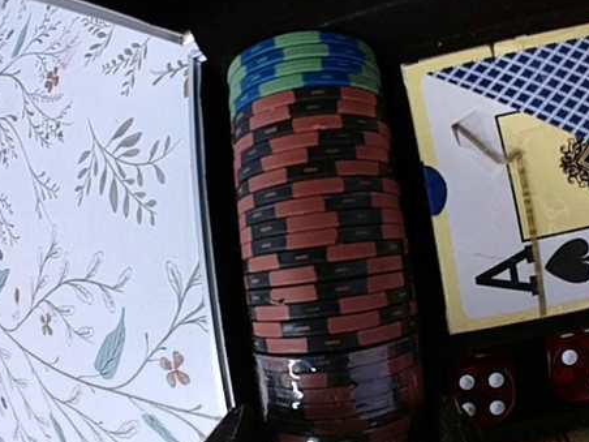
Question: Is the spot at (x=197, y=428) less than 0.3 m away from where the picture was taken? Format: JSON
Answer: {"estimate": true}

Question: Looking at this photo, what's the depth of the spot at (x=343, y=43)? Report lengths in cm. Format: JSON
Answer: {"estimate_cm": 9.1}

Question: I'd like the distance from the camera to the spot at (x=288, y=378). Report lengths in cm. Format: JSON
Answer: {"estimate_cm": 8.2}

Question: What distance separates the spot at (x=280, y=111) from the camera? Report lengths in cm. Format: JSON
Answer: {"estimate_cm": 8.8}

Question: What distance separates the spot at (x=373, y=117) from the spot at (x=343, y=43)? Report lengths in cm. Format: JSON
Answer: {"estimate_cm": 1.8}

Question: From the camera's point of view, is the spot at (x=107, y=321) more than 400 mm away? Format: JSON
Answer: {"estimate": false}

